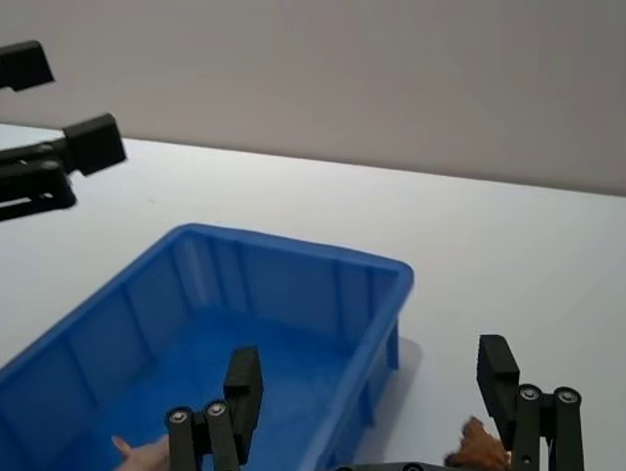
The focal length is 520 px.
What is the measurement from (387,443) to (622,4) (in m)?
0.402

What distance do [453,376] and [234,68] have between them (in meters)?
0.438

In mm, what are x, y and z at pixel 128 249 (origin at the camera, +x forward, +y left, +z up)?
(500, 171, -13)

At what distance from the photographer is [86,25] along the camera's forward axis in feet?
2.168

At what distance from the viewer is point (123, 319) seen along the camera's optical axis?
34.1cm

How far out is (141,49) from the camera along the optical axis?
647mm

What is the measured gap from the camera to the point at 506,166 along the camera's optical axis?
0.537 meters

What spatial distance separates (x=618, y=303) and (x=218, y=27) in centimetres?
49.2

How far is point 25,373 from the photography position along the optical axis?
0.287m

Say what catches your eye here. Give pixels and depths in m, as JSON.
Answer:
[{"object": "brown doll", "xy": [478, 445], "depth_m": 0.218}]

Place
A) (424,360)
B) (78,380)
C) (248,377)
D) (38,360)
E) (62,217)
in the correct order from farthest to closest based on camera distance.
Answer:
(62,217)
(424,360)
(78,380)
(38,360)
(248,377)

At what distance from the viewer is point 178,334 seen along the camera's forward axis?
0.387 metres

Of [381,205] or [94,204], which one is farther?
[94,204]

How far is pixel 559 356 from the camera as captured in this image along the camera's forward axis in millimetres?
341

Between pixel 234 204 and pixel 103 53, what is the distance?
296mm

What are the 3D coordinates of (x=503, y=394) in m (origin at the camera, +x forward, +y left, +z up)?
(0.145, -0.054, -0.045)

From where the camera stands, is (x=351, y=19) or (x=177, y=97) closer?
(x=351, y=19)

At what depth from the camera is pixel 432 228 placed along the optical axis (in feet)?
1.581
